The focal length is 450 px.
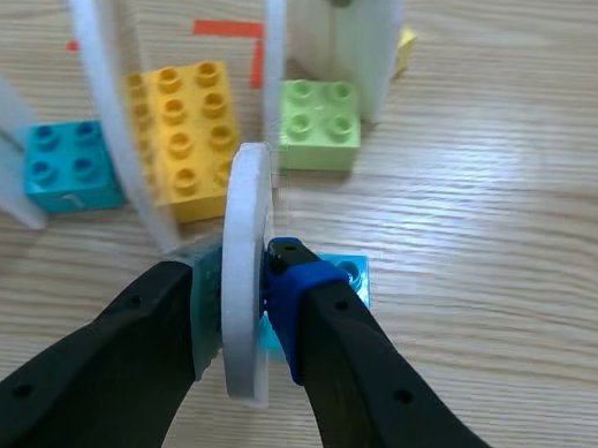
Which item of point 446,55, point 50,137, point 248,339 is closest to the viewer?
point 248,339

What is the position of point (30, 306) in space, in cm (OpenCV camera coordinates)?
(-10.8, 3.3, 17.7)

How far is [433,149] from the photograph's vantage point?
0.205 meters

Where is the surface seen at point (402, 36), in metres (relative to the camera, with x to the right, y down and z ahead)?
(0.046, -0.084, 0.204)

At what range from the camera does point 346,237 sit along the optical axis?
0.619ft

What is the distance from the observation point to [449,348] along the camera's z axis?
17.2 cm

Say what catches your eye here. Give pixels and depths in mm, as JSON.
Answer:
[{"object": "white leaf card", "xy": [249, 204], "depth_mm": 95}]

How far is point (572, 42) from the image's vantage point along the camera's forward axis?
9.00 inches

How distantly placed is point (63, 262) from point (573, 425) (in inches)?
8.20

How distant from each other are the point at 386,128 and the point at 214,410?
0.141m

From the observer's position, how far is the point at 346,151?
187 mm

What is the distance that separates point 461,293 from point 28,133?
0.619 ft

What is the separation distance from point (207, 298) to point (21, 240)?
0.415 feet

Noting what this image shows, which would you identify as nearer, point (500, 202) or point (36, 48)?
point (500, 202)

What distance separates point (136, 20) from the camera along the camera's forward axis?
0.235 metres

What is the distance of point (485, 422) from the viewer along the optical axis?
16.3 cm

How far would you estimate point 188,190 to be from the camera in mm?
172

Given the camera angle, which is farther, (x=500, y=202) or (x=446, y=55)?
(x=446, y=55)
